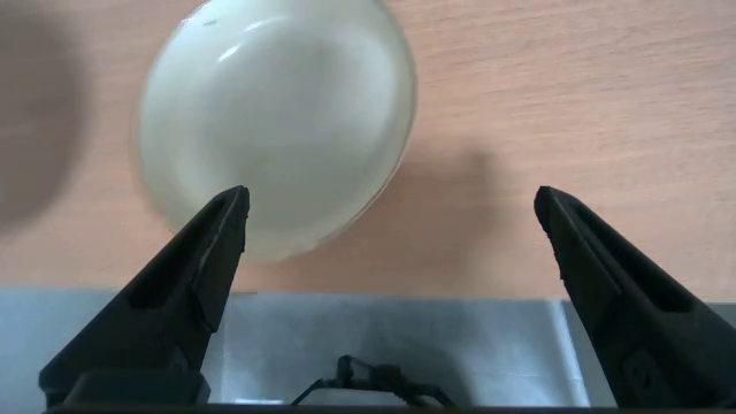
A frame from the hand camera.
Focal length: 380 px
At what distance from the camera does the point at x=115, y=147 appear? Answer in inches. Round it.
11 in.

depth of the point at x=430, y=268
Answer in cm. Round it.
20 cm.

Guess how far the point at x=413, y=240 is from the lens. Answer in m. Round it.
0.21 m.

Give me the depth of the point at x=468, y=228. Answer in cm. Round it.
20 cm.

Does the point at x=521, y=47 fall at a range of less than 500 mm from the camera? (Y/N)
Y.

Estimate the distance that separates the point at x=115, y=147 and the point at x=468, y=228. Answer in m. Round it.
0.25 m.

